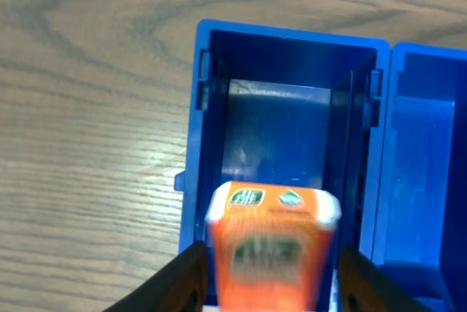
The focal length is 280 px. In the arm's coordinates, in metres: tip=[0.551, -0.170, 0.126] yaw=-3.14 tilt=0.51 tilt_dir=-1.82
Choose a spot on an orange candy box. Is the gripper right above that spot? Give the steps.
Orange candy box: at (272, 233)
Going straight down, the gripper lands at: (267, 260)
Error right in the picture ≈ -0.001 m
Error up in the picture ≈ 0.015 m
Picture right, in the arm's axes = (cos(yaw), sin(yaw)) = (cos(-3.14), sin(-3.14)) = (-1.000, -0.002)
Picture up, in the arm's axes = (-sin(yaw), cos(yaw)) = (0.002, -1.000)
Move = error right × picture right + error up × picture up = -0.001 × (-1.000, -0.002) + 0.015 × (0.002, -1.000) = (0.001, -0.015) m
Target = tip + move = (0.551, -0.170) + (0.001, -0.015) = (0.552, -0.185) m
Length of the move = √(0.001² + (-0.015)²) = 0.015 m
Lined up (within 0.02 m)? 0.015 < 0.02, so yes
